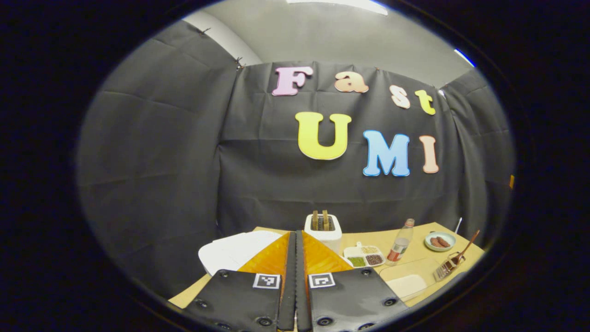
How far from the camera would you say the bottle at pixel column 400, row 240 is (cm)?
Roughly 33.2 centimeters.
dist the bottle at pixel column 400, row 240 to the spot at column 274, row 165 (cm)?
~78.9 centimeters
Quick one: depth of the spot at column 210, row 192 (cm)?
It's 84.7 centimeters away.
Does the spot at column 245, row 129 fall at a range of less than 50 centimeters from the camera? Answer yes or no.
no
